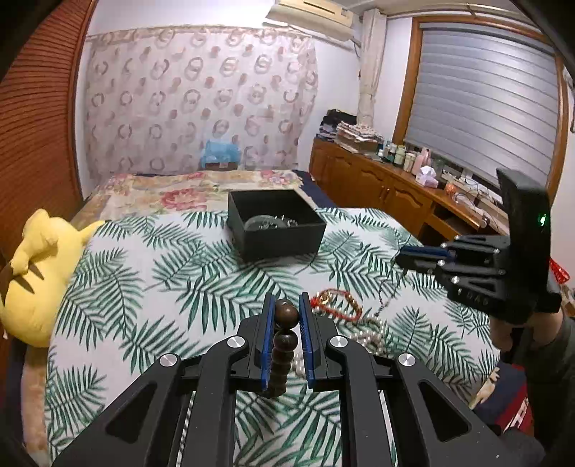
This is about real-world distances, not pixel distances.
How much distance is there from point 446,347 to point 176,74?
2326mm

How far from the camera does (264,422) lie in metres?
0.150

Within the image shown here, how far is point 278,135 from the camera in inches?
80.44

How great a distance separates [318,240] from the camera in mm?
349

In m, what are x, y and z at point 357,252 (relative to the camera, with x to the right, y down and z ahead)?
(0.127, 0.014, 0.388)

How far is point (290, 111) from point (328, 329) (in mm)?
2284

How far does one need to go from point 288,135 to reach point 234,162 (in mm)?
639

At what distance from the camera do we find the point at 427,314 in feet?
0.931

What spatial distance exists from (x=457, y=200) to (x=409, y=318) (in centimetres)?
136.5

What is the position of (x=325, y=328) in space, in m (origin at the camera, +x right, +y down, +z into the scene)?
(0.017, 0.037, 0.093)

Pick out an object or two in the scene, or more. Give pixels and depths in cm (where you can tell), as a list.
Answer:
- wooden cabinet (388, 186): 144.5 cm
- floral cover (187, 186): 120.1 cm
- red bracelet (334, 304)
- yellow plush toy (40, 269)
- brown wooden bead bracelet (284, 338)

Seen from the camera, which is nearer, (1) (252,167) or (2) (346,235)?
(2) (346,235)

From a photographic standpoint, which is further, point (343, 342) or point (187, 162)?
point (187, 162)

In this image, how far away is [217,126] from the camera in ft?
5.935

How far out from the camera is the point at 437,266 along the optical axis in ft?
0.538

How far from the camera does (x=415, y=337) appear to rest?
9.73 inches

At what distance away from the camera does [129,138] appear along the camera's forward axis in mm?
1479
